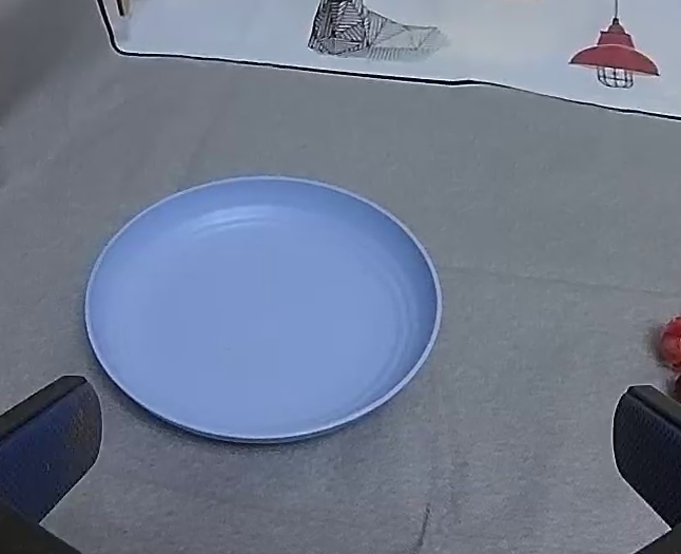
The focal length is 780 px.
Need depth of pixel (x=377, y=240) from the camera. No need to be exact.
48 centimetres
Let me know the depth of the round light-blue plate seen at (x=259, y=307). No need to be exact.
45 centimetres
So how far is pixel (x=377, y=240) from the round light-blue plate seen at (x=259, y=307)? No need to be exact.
8 centimetres
